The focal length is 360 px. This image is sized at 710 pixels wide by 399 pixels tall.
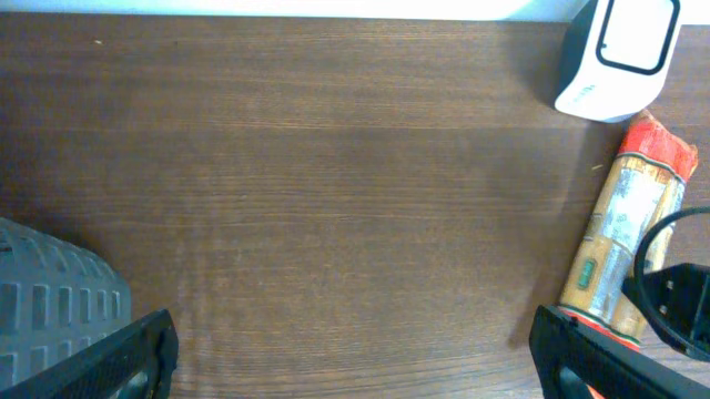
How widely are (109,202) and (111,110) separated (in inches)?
4.10

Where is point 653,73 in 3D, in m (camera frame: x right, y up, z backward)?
(0.309, 0.132, -0.370)

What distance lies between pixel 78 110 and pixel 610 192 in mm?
585

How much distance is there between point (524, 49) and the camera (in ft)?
1.466

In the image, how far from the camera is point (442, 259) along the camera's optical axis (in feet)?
1.224

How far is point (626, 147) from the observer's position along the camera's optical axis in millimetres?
404

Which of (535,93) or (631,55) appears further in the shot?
(535,93)

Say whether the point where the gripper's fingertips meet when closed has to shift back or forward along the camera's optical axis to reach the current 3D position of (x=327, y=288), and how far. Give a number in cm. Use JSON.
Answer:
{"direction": "forward", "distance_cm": 26.2}

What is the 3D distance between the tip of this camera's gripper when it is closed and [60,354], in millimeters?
229

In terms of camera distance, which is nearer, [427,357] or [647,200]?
[427,357]

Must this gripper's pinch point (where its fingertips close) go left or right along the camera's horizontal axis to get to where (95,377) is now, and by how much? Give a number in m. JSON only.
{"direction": "left", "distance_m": 0.048}

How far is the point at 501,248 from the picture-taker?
1.249 ft

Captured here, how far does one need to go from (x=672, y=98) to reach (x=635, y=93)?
0.119m

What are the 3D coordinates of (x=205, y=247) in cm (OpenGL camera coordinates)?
(-15.1, -4.7, -35.9)

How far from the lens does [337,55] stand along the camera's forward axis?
425mm

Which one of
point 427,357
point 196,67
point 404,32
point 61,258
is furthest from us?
point 404,32

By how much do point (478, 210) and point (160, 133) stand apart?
353 mm

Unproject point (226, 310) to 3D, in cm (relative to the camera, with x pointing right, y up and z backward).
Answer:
(-12.5, -10.6, -34.5)

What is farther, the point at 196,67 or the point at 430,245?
the point at 196,67

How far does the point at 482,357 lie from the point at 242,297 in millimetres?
242

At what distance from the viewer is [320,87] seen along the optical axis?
1.355 feet

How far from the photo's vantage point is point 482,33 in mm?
448

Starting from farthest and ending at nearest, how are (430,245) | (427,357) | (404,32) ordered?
1. (404,32)
2. (430,245)
3. (427,357)

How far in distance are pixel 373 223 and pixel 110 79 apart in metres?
0.333

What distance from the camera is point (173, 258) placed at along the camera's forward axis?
354 millimetres

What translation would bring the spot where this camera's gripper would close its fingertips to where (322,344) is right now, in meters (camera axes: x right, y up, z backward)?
(-0.032, -0.104, -0.248)

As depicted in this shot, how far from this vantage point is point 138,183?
0.370 m
